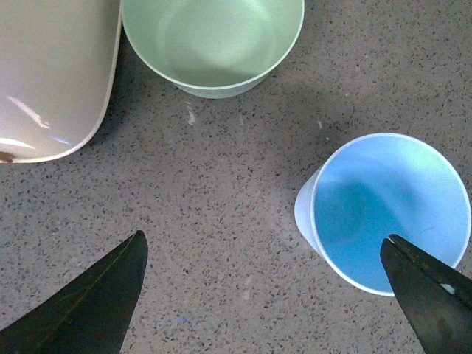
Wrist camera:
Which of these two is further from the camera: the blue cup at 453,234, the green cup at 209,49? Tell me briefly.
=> I'd go with the green cup.
